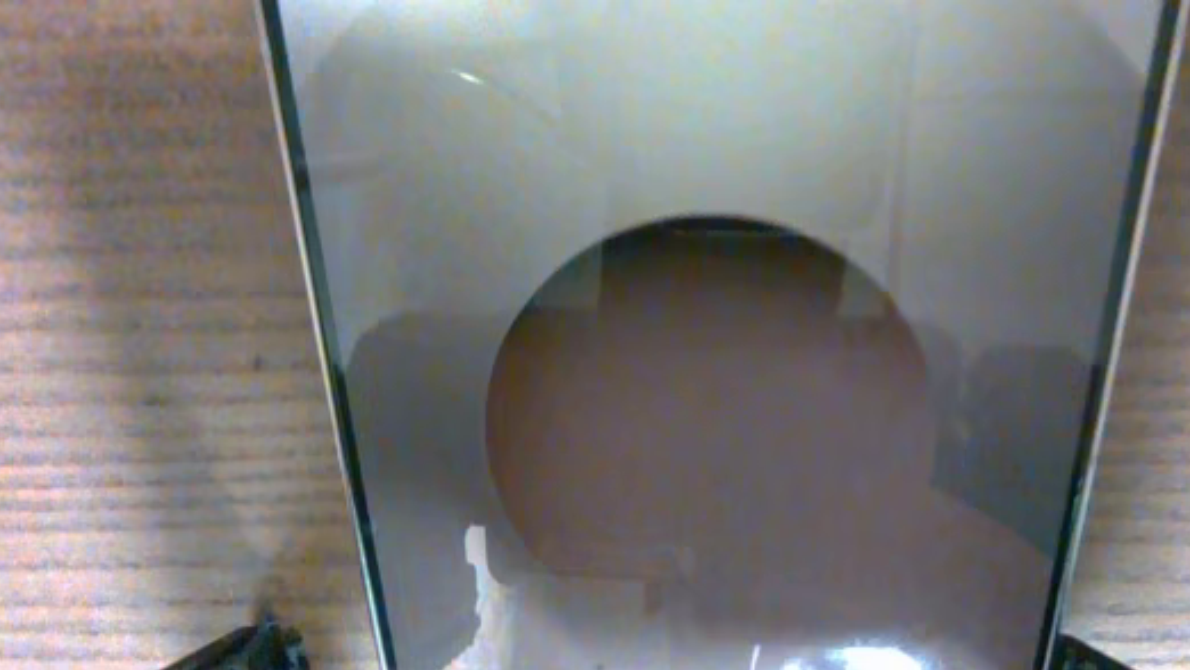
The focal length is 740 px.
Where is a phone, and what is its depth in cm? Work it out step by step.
Pixel: (723, 235)
Edge pixels: (333, 409), (1102, 409)
Size in the image = 1102 - 333 = 769 px
Physical size ~ 8.7 cm
Depth = focal length * physical size / size in the image = 740 * 8.7 / 769 = 8.4 cm
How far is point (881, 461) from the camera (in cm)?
8.6
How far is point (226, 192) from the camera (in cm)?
7.6
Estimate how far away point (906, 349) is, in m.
0.081
